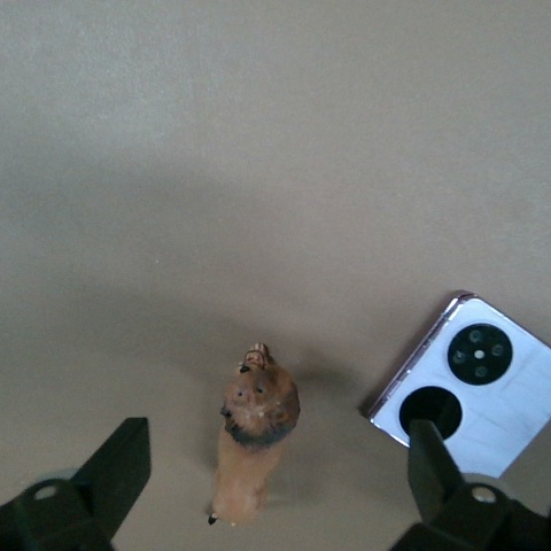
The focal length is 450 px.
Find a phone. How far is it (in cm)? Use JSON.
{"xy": [481, 378], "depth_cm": 21.9}
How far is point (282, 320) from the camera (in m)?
0.239
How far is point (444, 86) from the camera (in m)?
0.213
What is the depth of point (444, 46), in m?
0.210
